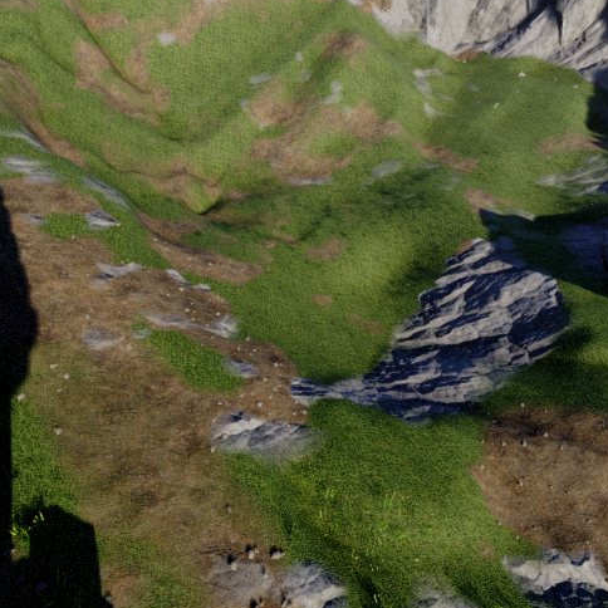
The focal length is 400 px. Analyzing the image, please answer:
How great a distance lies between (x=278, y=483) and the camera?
16165 millimetres

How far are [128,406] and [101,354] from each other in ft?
10.2

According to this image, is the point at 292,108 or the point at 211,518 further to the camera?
the point at 292,108

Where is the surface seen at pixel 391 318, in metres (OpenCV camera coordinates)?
(6.90, 1.30, 33.14)

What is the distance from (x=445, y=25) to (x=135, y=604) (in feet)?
251

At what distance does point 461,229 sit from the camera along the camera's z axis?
38295 millimetres

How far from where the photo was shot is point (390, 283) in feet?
118

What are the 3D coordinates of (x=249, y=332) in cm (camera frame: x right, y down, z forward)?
(-350, 184, 2494)

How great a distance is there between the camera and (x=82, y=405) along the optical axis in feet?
51.1

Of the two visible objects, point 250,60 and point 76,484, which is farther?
point 250,60

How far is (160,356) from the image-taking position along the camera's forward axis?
1900cm

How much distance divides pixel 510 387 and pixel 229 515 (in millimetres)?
18657

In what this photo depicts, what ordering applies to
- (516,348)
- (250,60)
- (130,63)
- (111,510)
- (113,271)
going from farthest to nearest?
(250,60)
(130,63)
(516,348)
(113,271)
(111,510)

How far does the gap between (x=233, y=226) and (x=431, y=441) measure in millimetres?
25116

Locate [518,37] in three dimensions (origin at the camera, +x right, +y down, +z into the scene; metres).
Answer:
(29.92, -37.44, 62.86)

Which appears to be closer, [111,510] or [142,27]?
[111,510]

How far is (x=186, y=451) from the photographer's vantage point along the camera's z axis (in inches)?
613

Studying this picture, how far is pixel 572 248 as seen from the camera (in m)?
35.4

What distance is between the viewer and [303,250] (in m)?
35.5

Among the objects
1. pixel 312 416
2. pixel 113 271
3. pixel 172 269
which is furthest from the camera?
pixel 172 269

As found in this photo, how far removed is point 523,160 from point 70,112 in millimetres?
47670

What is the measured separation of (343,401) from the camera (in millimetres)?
21217

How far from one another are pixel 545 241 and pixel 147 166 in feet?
119
